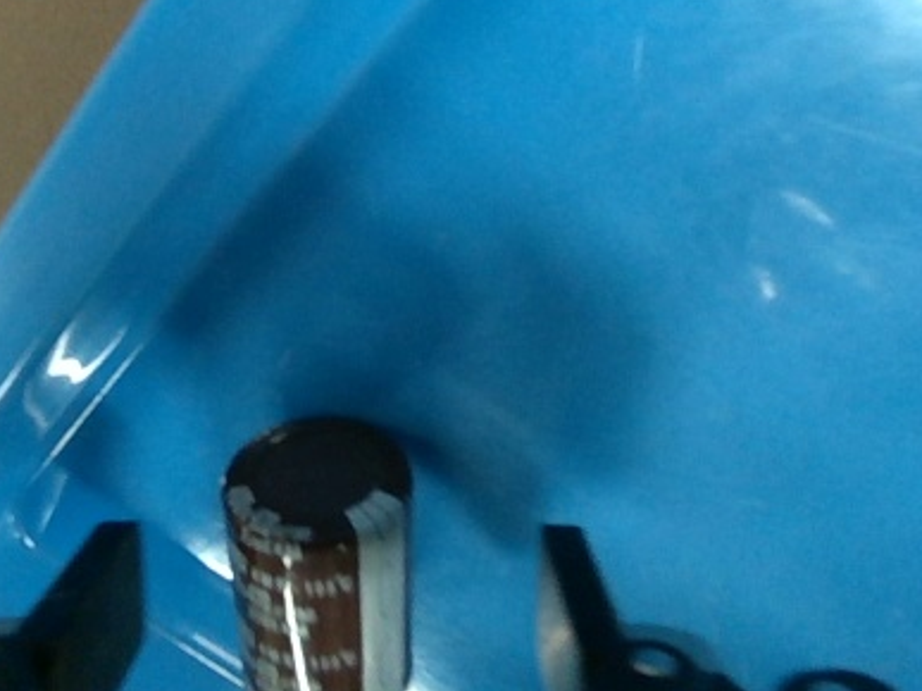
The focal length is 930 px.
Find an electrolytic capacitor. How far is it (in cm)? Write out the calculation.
Location: (320, 582)
Endpoints: (232, 581), (408, 581)
Span in pixels = 408 − 232 = 176 px
True span ≈ 2.7 cm
Distance from the camera = focal length × true span ÷ span in pixels = 930 × 2.7 ÷ 176 = 14.3 cm
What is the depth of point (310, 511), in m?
0.137
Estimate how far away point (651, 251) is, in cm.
13.3
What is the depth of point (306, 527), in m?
0.135
